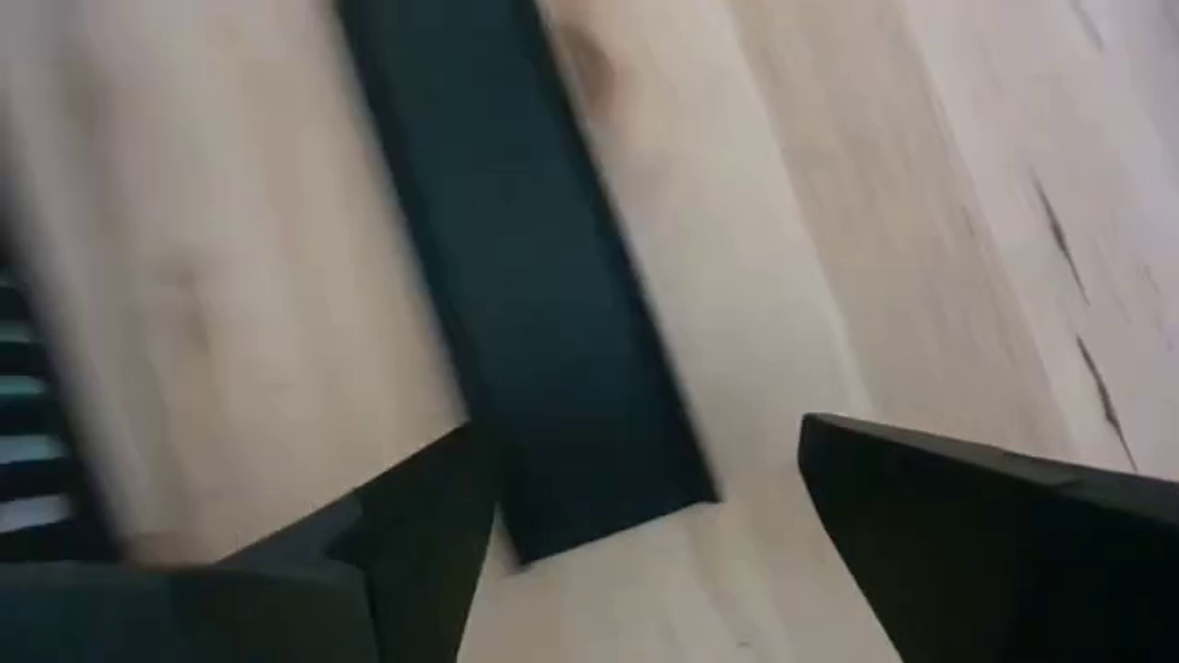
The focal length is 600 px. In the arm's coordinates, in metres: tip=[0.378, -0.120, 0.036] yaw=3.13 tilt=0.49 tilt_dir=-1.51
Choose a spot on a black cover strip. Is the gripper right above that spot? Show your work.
Black cover strip: pixel (566, 383)
Spot straight below the gripper: (640, 430)
Gap right in the image ≈ -0.018 m
Gap up in the image ≈ 0.012 m
Image right, in the arm's axes = (cos(yaw), sin(yaw)) = (cos(3.13), sin(3.13)) = (-1.000, 0.012)
Image up, in the arm's axes = (-sin(yaw), cos(yaw)) = (-0.012, -1.000)
Move = gap right × image right + gap up × image up = -0.018 × (-1.000, 0.012) + 0.012 × (-0.012, -1.000) = (0.018, -0.012) m
New position = tip + move = (0.378, -0.120) + (0.018, -0.012) = (0.396, -0.132) m
Distance to move = √(0.018² + (-0.012)²) = 0.022 m
Lined up (within 0.02 m)? 0.022 ≥ 0.02, so no
